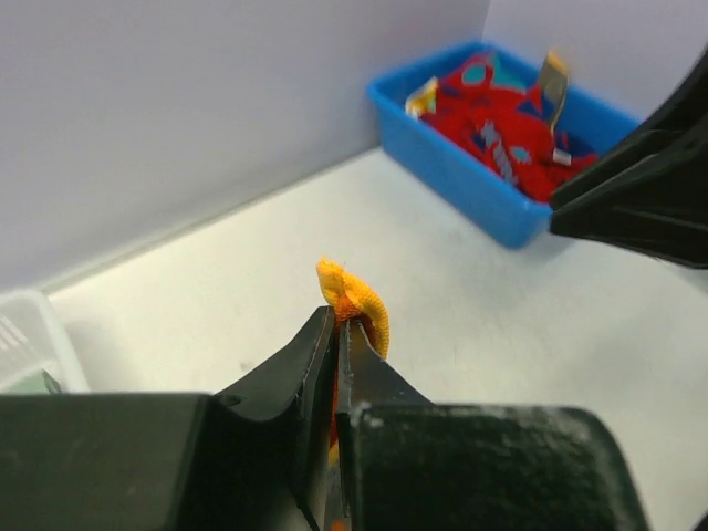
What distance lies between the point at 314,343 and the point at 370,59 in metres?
0.73

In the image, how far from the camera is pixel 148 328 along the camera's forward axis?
591 mm

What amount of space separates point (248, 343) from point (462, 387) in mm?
285

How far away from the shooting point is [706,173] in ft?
0.65

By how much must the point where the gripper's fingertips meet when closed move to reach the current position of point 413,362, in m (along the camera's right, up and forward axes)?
(0.085, -0.103, 0.420)

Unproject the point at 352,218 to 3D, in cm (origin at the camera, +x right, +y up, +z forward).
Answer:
(0.1, 8.6, 72.2)

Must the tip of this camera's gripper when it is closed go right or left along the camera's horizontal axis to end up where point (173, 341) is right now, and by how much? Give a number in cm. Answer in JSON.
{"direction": "left", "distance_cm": 23.4}

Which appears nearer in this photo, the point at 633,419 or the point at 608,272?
the point at 633,419

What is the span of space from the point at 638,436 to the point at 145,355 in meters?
0.62

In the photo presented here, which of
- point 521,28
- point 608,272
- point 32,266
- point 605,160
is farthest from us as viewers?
point 521,28

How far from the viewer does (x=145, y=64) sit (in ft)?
1.73

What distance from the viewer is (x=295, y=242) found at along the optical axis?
27.05 inches

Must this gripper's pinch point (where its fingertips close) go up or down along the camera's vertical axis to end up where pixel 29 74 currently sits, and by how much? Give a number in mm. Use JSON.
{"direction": "up", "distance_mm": 230}

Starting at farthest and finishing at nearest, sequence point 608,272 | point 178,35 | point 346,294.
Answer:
point 608,272 → point 178,35 → point 346,294

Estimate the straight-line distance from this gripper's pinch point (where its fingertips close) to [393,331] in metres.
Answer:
0.46

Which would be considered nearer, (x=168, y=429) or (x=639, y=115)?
(x=168, y=429)

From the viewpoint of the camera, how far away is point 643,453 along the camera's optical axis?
0.51m

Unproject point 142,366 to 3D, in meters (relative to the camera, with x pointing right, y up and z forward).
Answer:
(-0.270, -0.124, 0.557)

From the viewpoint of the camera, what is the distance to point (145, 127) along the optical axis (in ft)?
1.91

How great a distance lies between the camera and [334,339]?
120mm

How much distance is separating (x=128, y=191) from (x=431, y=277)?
464 millimetres

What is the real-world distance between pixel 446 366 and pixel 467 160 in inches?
11.59

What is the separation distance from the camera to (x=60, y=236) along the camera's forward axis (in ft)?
2.03

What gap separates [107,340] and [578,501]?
2.140ft

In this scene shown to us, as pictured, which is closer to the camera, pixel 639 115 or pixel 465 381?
pixel 465 381

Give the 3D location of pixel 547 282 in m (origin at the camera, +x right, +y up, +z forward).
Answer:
(0.294, -0.018, 0.651)

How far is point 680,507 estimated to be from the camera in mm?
475
